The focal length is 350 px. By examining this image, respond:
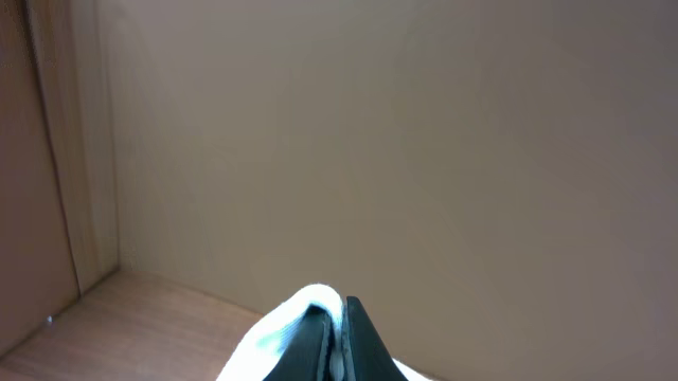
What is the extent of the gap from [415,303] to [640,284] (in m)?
0.359

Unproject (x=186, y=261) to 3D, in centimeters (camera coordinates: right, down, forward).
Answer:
(-33.3, 15.3, 74.6)

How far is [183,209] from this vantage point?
0.684 m

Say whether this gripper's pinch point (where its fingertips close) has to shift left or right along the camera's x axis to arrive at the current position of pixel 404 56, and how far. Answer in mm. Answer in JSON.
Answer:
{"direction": "right", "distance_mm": 89}

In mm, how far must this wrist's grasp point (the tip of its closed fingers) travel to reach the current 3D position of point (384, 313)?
635

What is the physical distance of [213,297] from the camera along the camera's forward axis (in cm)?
78.1

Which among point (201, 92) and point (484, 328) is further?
point (484, 328)

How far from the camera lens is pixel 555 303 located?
23.22 inches

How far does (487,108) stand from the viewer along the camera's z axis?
47.7 centimetres

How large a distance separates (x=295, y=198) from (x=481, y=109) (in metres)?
0.335

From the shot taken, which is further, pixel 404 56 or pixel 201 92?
pixel 201 92

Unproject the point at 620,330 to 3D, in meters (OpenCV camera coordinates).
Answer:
(0.483, 0.240, 0.586)

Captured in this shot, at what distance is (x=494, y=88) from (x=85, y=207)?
0.752m

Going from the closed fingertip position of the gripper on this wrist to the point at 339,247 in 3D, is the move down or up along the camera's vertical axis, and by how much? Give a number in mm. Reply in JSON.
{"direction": "down", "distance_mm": 69}

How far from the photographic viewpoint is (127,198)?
2.312 ft

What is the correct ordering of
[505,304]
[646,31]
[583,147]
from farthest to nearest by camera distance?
[505,304]
[583,147]
[646,31]

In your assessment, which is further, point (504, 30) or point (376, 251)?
point (376, 251)

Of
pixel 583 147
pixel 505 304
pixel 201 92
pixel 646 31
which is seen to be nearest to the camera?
pixel 646 31

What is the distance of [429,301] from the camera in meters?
0.648

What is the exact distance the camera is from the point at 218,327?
735 millimetres

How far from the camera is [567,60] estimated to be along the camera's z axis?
1.406 ft

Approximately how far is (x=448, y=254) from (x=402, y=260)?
0.270 ft

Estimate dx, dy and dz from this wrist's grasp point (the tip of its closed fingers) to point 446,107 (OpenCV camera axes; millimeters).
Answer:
(153, -154, 394)

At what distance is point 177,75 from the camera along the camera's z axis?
56.3cm

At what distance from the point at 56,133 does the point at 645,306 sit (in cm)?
100.9

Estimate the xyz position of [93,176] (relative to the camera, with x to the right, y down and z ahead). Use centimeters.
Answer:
(-47.6, -3.0, 65.8)

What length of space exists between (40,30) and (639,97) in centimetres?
82.2
